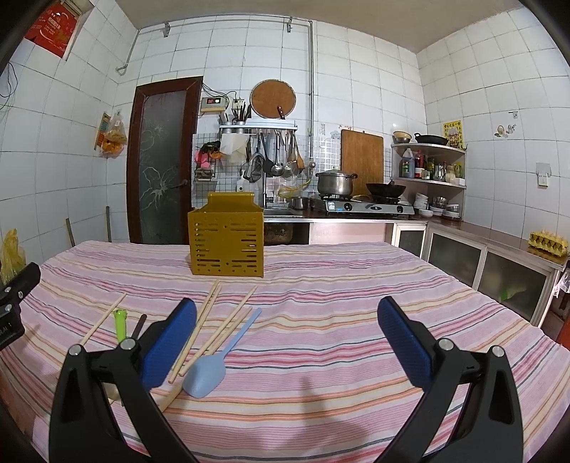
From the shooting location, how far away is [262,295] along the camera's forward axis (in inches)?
14.02

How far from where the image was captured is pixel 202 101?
1454 millimetres

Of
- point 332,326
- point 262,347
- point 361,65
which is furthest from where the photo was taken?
point 361,65

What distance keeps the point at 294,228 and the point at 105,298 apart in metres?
1.135

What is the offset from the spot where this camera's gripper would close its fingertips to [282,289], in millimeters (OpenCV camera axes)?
(-7, 61, 249)

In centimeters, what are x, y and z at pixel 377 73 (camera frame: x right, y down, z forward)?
(92.3, -161.4, 162.8)

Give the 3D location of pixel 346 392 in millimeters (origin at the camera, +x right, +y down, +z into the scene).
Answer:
(58, 151, 164)

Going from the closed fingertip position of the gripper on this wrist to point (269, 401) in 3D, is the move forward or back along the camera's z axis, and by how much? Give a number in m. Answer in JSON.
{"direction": "forward", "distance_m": 0.027}

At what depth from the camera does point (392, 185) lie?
141.2cm

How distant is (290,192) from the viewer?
1.699 metres

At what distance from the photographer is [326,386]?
0.173 m

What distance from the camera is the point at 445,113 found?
1509 mm

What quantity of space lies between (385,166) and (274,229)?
1.296 m

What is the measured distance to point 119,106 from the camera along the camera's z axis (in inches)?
52.20

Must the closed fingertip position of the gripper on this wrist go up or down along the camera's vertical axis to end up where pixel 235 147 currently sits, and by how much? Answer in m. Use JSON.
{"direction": "up", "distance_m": 0.658}

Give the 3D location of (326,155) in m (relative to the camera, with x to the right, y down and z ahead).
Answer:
(0.336, -0.655, 1.724)

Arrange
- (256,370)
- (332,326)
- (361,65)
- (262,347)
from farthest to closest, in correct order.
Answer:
1. (361,65)
2. (332,326)
3. (262,347)
4. (256,370)

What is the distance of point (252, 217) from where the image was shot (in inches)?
16.33

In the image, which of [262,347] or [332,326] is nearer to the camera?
[262,347]

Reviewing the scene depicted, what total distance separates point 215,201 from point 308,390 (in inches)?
16.46

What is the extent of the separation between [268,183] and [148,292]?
1.418 meters

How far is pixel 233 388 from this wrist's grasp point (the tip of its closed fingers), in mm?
128

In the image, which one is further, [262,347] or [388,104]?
[388,104]

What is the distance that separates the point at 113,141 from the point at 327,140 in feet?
6.140

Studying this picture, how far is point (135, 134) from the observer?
1444mm

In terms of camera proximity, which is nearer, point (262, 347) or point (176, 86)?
point (262, 347)

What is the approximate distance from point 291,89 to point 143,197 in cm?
155.9
